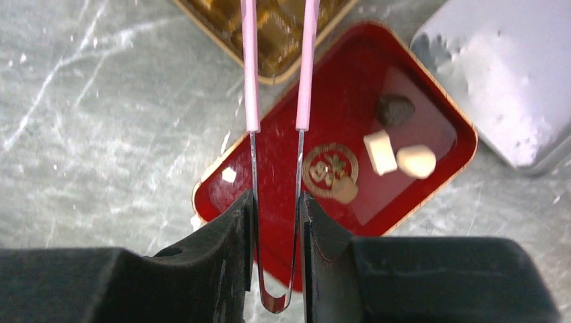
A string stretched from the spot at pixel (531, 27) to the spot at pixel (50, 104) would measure 440 millimetres.
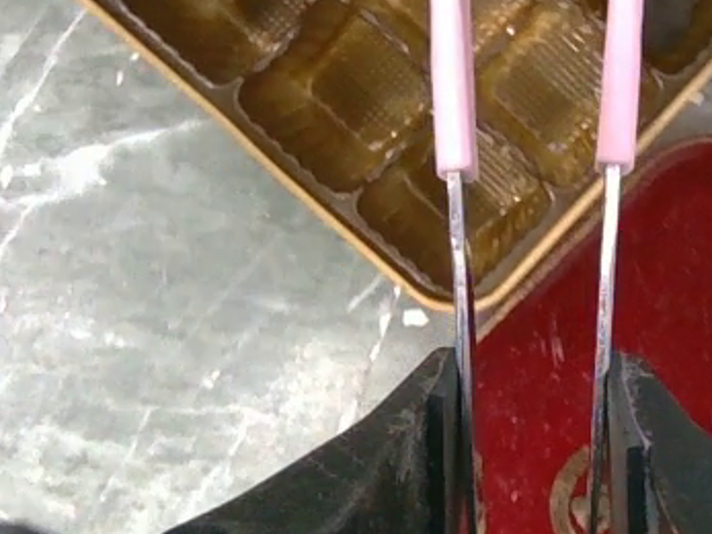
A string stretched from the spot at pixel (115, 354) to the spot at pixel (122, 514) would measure 60 millimetres.
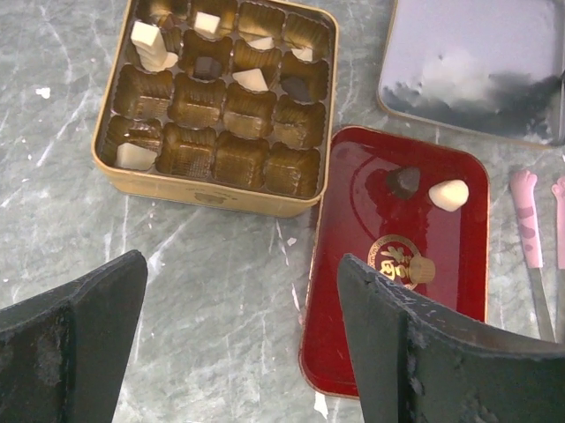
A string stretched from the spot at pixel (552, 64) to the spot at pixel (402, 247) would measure 267 millimetres.
